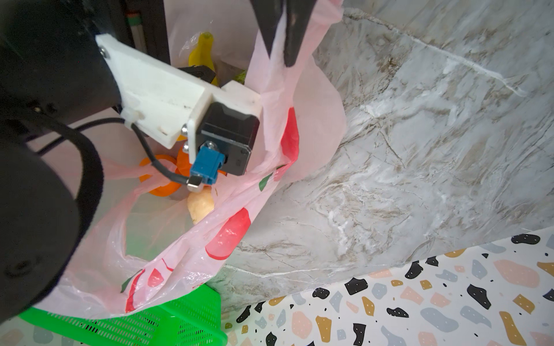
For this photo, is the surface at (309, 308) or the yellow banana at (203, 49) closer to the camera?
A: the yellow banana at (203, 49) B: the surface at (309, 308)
A: the yellow banana at (203, 49)
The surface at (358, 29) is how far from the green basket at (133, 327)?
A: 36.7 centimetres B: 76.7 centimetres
B: 76.7 centimetres
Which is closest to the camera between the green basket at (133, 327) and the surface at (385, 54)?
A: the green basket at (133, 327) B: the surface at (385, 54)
B: the surface at (385, 54)
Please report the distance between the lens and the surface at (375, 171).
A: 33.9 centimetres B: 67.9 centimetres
A: 33.9 centimetres
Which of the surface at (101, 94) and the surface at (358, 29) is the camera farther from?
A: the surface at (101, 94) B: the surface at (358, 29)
B: the surface at (358, 29)
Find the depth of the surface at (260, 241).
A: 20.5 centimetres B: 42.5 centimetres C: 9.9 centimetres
B: 42.5 centimetres
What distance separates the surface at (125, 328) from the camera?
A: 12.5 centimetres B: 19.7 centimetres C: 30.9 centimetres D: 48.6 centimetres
D: 48.6 centimetres
